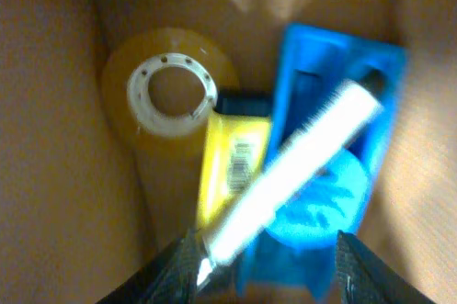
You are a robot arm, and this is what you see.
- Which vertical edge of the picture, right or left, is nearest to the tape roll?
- Left
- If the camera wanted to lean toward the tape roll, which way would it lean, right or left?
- Left
